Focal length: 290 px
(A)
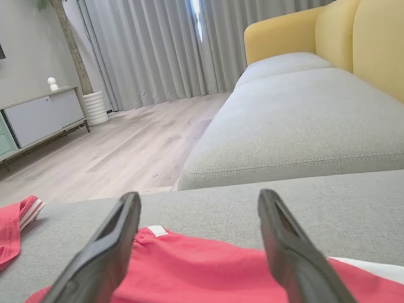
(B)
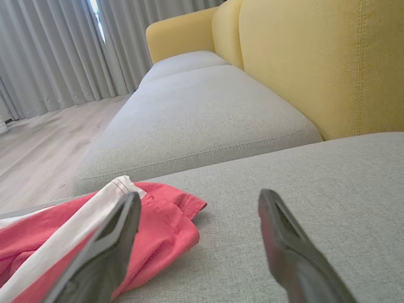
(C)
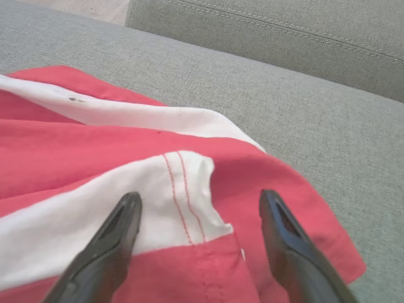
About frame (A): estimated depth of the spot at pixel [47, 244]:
14.8 inches
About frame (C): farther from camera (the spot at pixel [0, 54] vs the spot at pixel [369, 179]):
the spot at pixel [0, 54]
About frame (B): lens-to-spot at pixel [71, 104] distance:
144.7 inches
